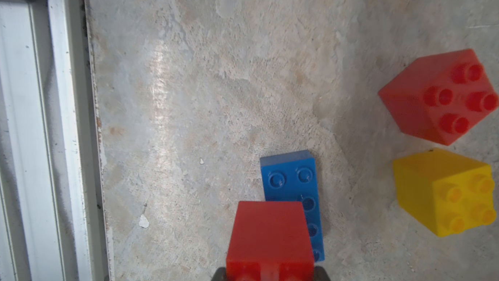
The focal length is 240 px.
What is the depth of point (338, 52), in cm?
14.9
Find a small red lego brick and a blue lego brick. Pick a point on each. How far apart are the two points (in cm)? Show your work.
Small red lego brick: pixel (439, 98), depth ~ 12.1 cm
Blue lego brick: pixel (290, 179), depth ~ 14.2 cm
Offset in the image plane ~ 8.4 cm
Depth offset = 14.2 - 12.1 = 2.1 cm
Distance = sqrt(offset in the image plane**2 + depth offset**2) = sqrt(8.4**2 + 2.1**2) = 8.7 cm
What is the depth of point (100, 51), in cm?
14.2
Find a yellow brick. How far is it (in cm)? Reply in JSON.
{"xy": [444, 184], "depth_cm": 12.9}
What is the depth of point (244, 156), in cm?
15.8
